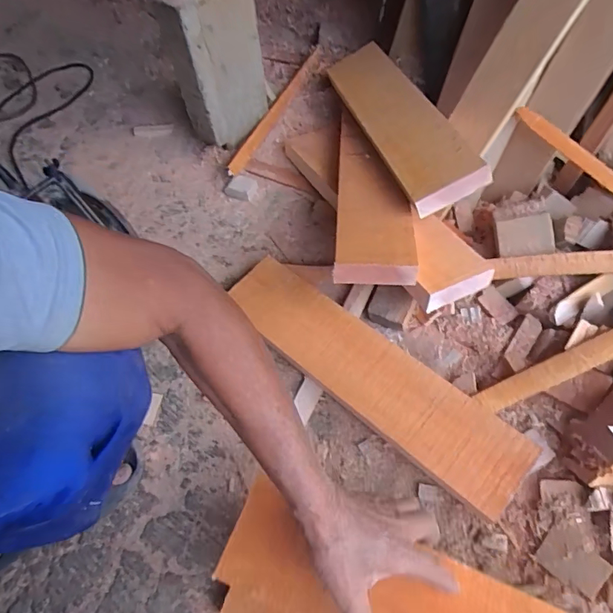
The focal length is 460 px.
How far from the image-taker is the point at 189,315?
33.9 cm

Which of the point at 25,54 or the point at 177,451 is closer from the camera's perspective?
the point at 177,451

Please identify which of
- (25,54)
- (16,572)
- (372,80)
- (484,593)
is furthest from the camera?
(25,54)

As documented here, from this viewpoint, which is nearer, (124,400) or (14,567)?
(124,400)

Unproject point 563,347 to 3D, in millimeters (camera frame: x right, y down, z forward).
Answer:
(343, 55, 612)

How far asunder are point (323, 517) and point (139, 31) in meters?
1.210

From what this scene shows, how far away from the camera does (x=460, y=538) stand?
0.573m

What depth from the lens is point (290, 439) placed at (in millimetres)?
388

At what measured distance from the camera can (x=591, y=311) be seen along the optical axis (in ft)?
2.087

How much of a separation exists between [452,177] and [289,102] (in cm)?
47.5

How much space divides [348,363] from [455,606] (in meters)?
0.300

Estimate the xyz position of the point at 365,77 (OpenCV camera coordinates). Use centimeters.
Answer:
(11.1, -43.0, 86.2)

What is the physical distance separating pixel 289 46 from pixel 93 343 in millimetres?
1015

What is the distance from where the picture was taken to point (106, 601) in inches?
21.33

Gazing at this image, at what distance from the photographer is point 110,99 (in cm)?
103.4

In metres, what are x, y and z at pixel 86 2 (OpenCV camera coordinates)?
(-0.581, -0.802, 1.209)

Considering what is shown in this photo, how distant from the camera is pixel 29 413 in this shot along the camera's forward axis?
277mm

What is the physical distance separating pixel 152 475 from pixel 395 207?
511mm

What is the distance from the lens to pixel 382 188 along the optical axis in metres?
0.727

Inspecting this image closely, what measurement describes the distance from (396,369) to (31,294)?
1.574 ft

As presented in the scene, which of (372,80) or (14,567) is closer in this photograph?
(14,567)

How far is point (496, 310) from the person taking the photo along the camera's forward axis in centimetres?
69.6

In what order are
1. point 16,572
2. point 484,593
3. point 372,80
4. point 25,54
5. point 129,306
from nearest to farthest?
point 129,306 → point 484,593 → point 16,572 → point 372,80 → point 25,54
